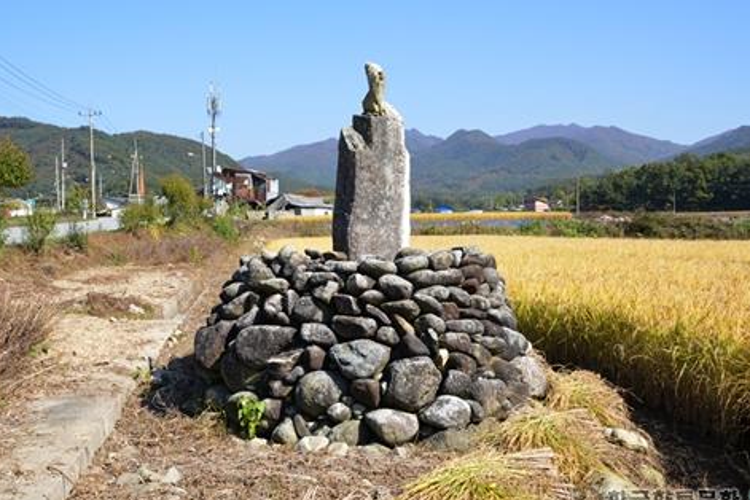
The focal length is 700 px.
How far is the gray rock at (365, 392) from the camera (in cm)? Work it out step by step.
Edges: (350, 391), (381, 391)
True size ~ 25.1 cm
Apparent size = 381 - 350 = 31 px
Depth = focal length * true size / apparent size = 700 * 25.1 / 31 = 566.8 cm
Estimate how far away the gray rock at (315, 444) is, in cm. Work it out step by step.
Edges: (297, 443), (329, 443)
True size ~ 24.9 cm
Apparent size = 329 - 297 = 32 px
Depth = focal length * true size / apparent size = 700 * 24.9 / 32 = 544.7 cm
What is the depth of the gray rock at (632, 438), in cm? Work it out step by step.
Edges: (604, 432), (652, 446)
True size ~ 40.4 cm
Apparent size = sqrt((652 - 604)**2 + (446 - 432)**2) = 50 px
Depth = focal length * true size / apparent size = 700 * 40.4 / 50 = 565.6 cm
